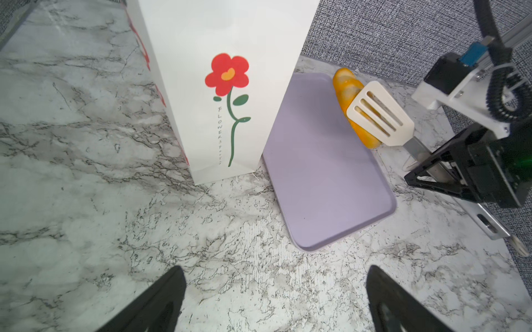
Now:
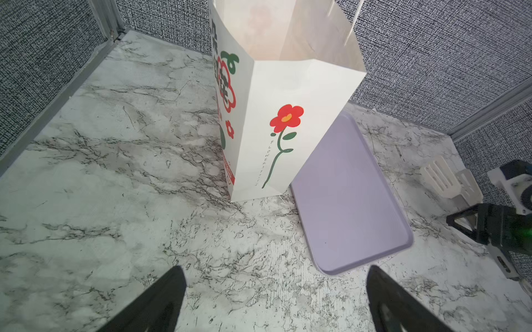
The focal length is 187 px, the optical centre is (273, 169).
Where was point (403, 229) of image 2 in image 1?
[387, 196]
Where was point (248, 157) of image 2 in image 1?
[194, 130]
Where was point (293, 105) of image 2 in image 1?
[231, 55]
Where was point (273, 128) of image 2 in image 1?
[213, 89]
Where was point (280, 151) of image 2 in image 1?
[235, 121]
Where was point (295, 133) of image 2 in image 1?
[247, 95]
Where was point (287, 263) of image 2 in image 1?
[263, 244]
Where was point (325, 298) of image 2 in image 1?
[305, 274]
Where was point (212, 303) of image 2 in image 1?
hidden
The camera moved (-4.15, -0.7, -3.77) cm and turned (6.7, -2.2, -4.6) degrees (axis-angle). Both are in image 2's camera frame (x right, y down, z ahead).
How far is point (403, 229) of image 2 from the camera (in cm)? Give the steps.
Same point in image 1: (387, 196)
Lens distortion: small
Corrected for the turn = (387, 196) rotated by (-6.7, 2.2, 4.6) degrees = (397, 230)
Disparity in x = 397 - 403 = -6 px, too small to triangulate
Depth ≈ 44.1 cm
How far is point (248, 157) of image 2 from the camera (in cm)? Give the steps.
Same point in image 1: (194, 130)
Lens distortion: small
Corrected for the turn = (194, 130) rotated by (-6.7, 2.2, 4.6) degrees = (206, 147)
Disparity in x = 206 - 248 = -42 px
Pixels from centre = 206 - 273 = -67 px
Depth = (focal length · move right - pixels from centre · move ahead) / disparity = (187 · (-4.15) - (-67) · (-3.77)) / (-42) = (-776.05 - 252.59) / (-42) = -1028.64 / (-42) = 24.5 cm
